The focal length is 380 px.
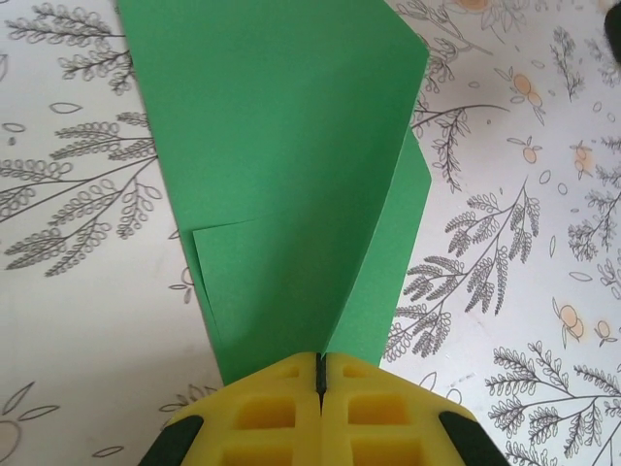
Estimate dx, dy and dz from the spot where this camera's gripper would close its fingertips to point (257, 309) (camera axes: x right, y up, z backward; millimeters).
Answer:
(-18, 13, -12)

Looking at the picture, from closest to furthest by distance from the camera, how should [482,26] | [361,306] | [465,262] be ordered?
[361,306] → [465,262] → [482,26]

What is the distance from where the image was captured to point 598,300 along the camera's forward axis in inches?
6.39

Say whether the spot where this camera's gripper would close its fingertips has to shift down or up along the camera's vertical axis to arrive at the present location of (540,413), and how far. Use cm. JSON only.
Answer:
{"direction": "down", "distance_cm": 2.9}

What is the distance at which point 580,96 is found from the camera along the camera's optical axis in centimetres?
20.9

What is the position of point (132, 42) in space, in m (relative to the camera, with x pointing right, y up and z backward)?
(-0.056, 0.059, -0.115)

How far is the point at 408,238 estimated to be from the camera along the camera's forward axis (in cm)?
13.3

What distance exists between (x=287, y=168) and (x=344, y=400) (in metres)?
0.076

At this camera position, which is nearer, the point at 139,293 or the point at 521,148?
the point at 139,293

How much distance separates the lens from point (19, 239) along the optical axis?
9.0 centimetres

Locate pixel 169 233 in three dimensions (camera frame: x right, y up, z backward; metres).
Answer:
(-0.040, 0.000, -0.103)

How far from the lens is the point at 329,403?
0.219 ft

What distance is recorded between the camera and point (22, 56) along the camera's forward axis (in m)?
0.103

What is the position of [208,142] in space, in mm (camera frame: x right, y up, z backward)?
(-32, 28, -115)

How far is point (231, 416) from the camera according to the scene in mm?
64

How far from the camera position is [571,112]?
200 millimetres

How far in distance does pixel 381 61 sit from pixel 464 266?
89mm

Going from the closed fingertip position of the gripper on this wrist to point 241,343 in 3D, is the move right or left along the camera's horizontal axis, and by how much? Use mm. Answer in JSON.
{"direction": "left", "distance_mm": 21}

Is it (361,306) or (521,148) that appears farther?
(521,148)

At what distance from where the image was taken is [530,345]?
14.0cm

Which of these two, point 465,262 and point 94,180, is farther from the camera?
point 465,262

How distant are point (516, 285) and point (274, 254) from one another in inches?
3.86

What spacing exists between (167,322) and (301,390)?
0.143 ft

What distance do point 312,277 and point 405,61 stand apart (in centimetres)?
10.5

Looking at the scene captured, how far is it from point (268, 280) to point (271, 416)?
44mm

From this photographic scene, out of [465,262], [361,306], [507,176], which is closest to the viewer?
[361,306]

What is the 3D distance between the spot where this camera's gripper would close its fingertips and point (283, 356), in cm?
1.5
